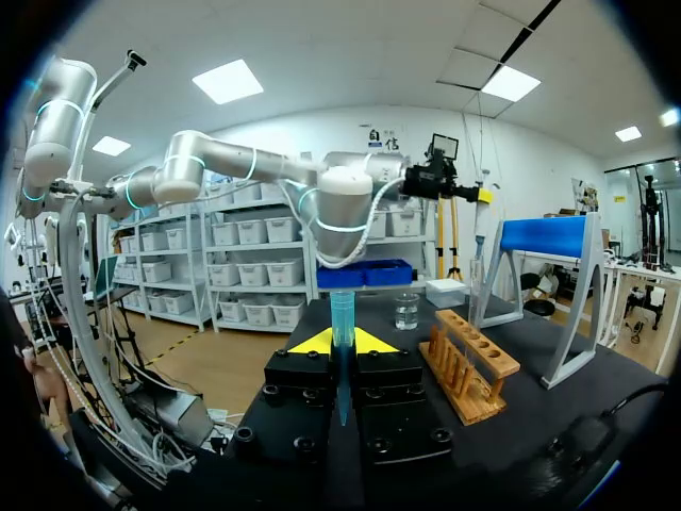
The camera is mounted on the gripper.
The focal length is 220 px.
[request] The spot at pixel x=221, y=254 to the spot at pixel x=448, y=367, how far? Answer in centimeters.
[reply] ~286.5 centimeters.
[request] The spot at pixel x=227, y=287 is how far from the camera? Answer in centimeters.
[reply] ~205.2 centimeters.
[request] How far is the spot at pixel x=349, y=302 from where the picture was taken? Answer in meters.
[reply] ~0.101 meters.
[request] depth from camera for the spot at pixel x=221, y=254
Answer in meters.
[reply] ~2.567 meters.
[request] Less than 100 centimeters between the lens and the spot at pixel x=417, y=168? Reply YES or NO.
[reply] YES.
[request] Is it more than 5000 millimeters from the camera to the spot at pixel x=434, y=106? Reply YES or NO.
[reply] NO.
